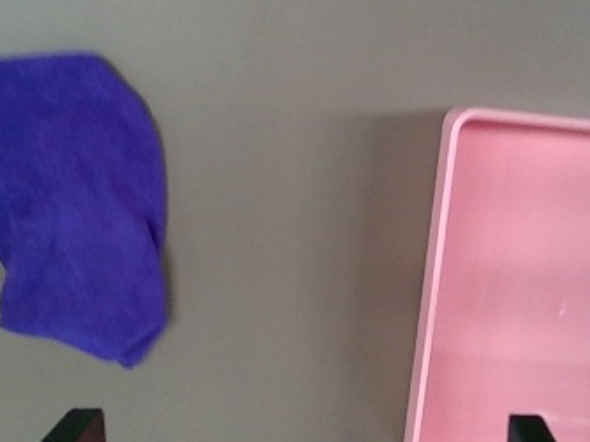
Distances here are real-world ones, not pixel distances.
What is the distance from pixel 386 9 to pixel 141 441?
40.3 cm

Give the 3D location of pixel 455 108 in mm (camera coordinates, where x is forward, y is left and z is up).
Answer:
(496, -120, 84)

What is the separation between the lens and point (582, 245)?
51.6cm

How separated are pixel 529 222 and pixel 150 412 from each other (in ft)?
1.132

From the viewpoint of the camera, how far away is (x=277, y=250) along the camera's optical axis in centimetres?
53.9

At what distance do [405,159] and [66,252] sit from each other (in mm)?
262

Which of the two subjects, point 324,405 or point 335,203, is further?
point 324,405

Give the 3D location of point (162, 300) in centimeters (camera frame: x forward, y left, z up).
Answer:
(54.4, 10.1, -6.1)

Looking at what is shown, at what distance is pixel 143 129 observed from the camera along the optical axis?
1.695ft

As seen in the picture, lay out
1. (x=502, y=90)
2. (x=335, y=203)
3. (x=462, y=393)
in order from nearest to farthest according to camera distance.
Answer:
(x=502, y=90) → (x=335, y=203) → (x=462, y=393)

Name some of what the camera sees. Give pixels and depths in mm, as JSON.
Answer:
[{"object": "cloth", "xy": [64, 205], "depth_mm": 523}]

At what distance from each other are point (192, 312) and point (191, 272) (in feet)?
0.112

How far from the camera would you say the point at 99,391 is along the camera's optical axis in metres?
0.585

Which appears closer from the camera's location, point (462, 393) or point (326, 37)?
point (326, 37)

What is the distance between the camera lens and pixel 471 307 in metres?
0.537

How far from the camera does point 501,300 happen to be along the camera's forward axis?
0.533 metres

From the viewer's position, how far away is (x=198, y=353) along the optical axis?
56.8cm

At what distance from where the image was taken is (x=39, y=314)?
1.723 ft
